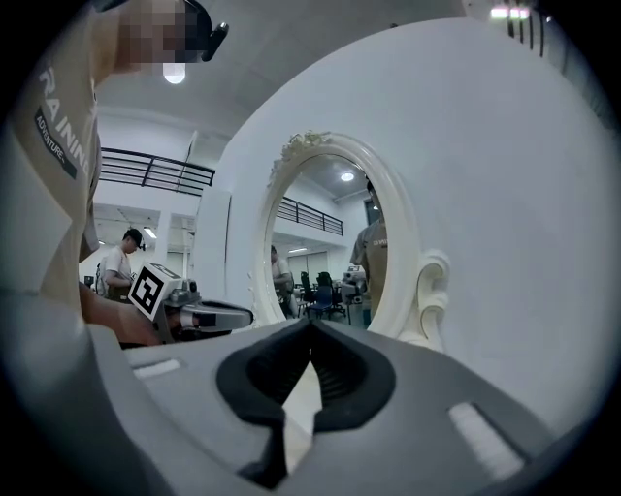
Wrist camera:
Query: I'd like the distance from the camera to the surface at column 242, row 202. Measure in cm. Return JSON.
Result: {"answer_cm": 94.7}
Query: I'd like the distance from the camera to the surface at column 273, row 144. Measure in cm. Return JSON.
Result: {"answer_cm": 69.0}
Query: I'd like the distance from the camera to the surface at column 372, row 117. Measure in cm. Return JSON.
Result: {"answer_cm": 28.1}
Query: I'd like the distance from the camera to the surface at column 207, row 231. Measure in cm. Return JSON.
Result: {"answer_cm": 104.7}
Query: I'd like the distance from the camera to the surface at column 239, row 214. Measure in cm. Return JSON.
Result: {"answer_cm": 96.3}
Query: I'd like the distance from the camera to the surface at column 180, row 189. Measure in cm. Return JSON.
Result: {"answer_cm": 271.3}
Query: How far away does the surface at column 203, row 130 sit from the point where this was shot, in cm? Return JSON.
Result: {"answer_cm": 297.3}
